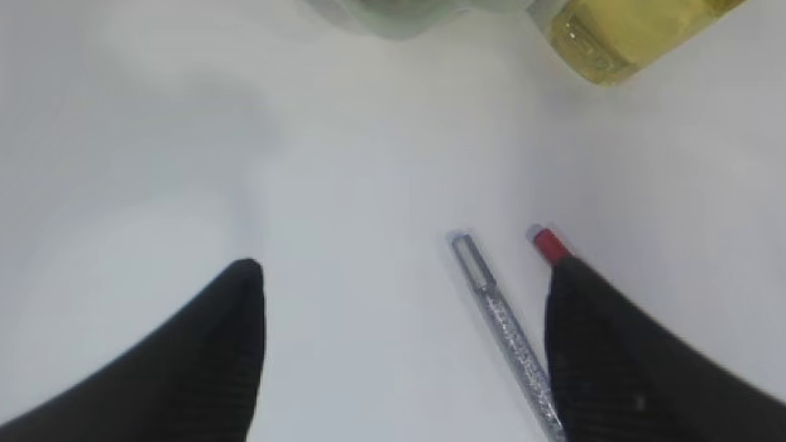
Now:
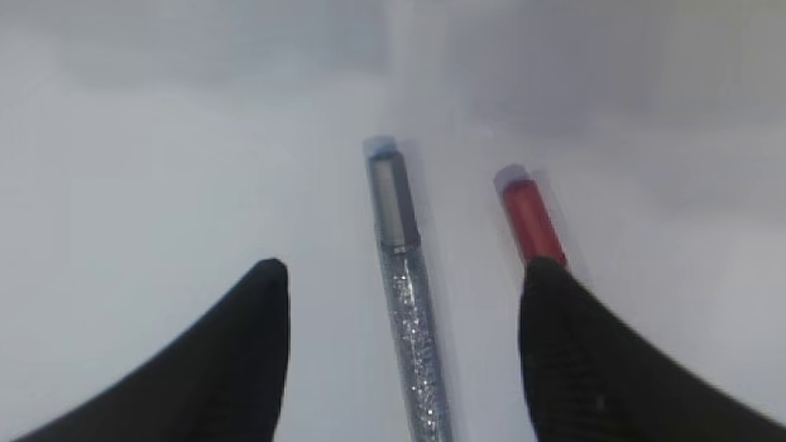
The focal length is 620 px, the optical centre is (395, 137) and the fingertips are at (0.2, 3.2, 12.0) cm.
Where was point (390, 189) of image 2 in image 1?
[468, 255]
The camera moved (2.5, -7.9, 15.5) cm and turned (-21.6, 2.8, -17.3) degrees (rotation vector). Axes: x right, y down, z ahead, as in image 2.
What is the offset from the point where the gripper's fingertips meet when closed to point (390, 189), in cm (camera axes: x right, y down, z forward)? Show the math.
Match in image 1: (468, 255)
Lens distortion: small
With the camera's turn undone = (468, 255) rotated by (21.6, -2.8, 17.3) degrees = (434, 34)
Parallax in y = 34 − 189 = -155 px
Pixels from centre = 34 − 137 = -103 px
Depth = (focal length × move down − pixels from centre × move ahead) / parallax = (620 × (-7.9) − (-103) × 15.5) / (-155) = (-4898 − (-1596.5)) / (-155) = -3301.5 / (-155) = 21.3 cm
Right of the camera = (x − centre x) × depth / focal length = (390 − 395) × 21.3 / 620 = -0.2 cm
Down from the camera = (y − centre y) × depth / focal length = (189 − 137) × 21.3 / 620 = 1.8 cm
Offset = (right, down, depth) − fingertips = (-0.2, 1.8, 21.3) − (0.2, 3.2, 12.0) = (-0.4, -1.4, 9.3) cm
Is that point where the fingertips would close? no
